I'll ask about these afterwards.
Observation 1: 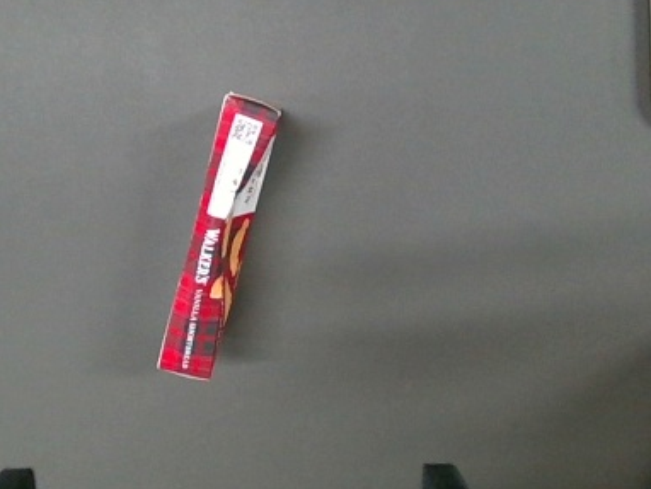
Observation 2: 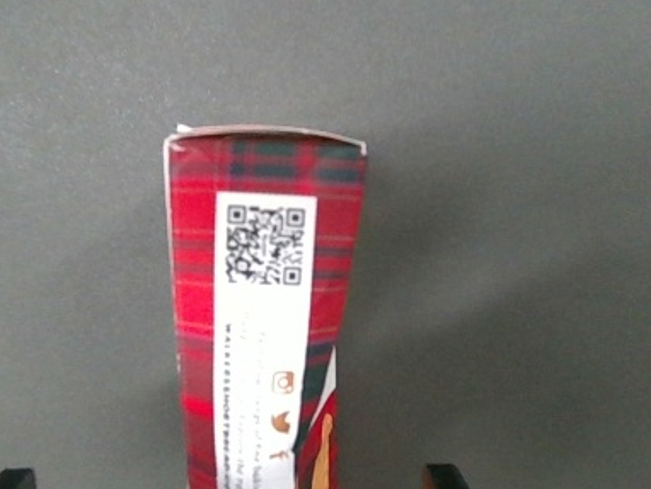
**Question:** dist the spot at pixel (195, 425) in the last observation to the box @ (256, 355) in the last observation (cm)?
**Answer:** 2.0 cm.

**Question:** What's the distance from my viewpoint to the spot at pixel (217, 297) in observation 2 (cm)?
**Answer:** 12.1 cm.

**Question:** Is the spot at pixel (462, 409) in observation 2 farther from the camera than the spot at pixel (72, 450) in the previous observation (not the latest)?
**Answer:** No.

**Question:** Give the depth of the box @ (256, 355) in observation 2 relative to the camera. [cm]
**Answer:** 12.3 cm.

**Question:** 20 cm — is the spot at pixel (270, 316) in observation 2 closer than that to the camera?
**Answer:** Yes.

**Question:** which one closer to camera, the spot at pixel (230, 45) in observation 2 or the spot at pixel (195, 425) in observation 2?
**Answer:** The spot at pixel (195, 425) in observation 2.

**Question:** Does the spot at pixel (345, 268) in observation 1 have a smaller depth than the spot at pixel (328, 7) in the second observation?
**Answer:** No.

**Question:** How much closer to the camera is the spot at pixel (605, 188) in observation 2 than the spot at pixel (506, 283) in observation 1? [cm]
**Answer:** 36.1 cm.

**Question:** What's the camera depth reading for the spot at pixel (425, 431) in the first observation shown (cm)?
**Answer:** 61.9 cm.

